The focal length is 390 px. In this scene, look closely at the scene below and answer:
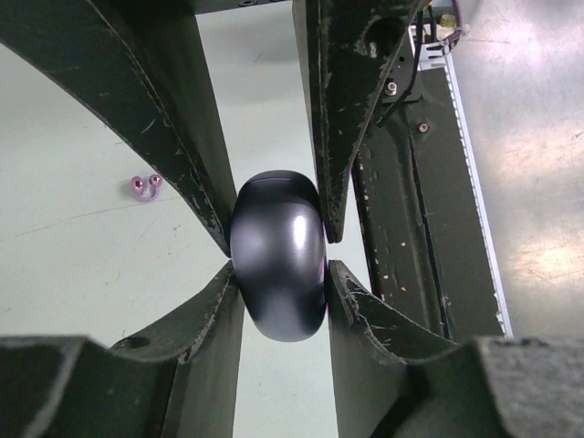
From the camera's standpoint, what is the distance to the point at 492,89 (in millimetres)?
442

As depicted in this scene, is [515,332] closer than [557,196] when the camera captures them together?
Yes

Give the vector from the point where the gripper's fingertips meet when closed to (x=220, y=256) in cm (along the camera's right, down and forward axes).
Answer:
(-6.9, 1.8, 23.7)

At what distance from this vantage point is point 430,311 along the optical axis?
392mm

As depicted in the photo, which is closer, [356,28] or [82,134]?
[356,28]

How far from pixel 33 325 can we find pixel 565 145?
582 millimetres

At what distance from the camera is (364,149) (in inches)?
16.38

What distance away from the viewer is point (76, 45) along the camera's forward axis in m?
0.065

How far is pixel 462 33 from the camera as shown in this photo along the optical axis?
44.9cm

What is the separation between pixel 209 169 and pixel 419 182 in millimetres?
343

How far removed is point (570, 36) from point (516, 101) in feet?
0.390

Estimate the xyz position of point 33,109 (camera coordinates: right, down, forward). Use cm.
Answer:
(-26.2, -11.0, 39.5)

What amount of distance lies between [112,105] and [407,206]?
365mm

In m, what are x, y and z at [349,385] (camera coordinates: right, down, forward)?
(0.013, 0.039, 0.092)

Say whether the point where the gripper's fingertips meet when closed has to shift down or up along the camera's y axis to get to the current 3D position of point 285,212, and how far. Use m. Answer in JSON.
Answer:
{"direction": "up", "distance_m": 0.021}

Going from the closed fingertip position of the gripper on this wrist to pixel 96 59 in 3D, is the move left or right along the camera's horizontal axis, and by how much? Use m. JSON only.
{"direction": "left", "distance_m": 0.033}

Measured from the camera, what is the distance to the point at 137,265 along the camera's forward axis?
1.241 feet

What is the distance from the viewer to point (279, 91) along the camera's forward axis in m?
0.422

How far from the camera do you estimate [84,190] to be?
1.266 ft

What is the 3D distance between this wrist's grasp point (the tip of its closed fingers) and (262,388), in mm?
262

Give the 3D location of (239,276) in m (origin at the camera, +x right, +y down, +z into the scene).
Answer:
(-0.016, 0.018, 0.119)

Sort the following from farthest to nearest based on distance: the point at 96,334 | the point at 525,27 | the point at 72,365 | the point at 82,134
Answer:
1. the point at 525,27
2. the point at 82,134
3. the point at 96,334
4. the point at 72,365

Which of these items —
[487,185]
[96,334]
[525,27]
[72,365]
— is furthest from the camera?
[525,27]

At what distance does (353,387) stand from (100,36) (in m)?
0.082

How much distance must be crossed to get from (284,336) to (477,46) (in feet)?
1.491

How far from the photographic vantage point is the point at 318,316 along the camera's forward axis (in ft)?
0.420
